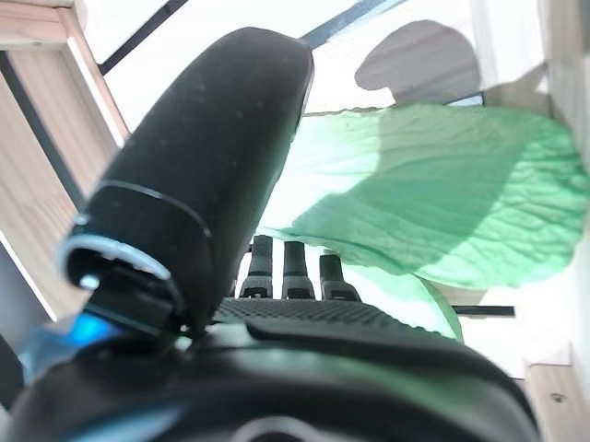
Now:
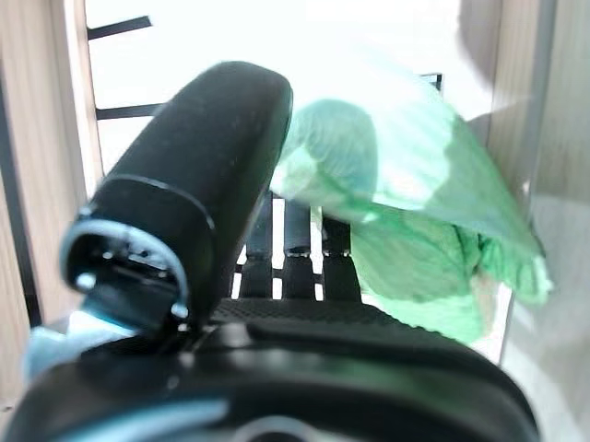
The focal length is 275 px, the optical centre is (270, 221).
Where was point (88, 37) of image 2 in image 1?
[104, 75]
